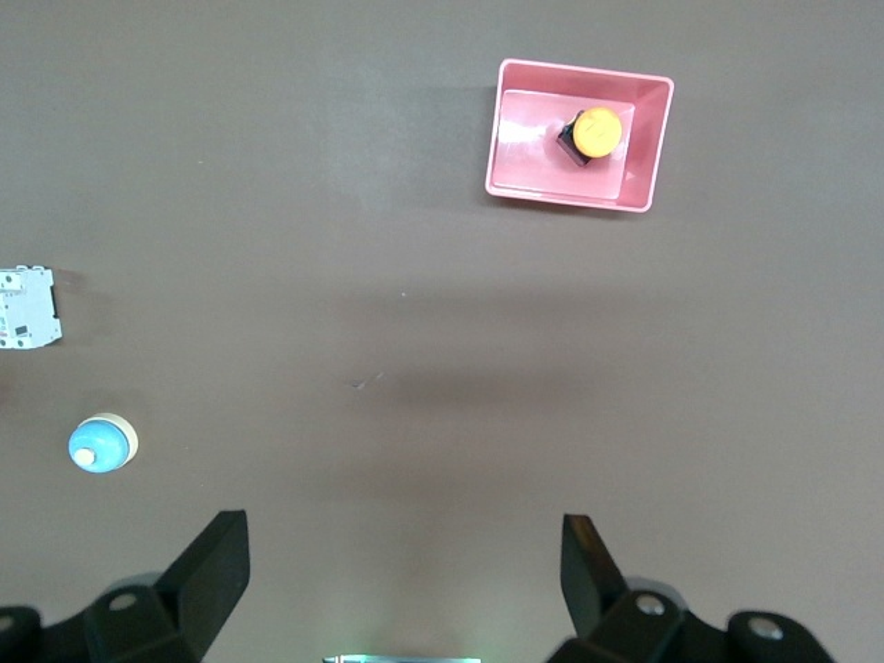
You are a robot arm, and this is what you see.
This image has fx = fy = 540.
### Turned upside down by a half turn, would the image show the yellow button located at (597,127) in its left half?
yes

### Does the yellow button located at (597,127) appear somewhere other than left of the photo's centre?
yes

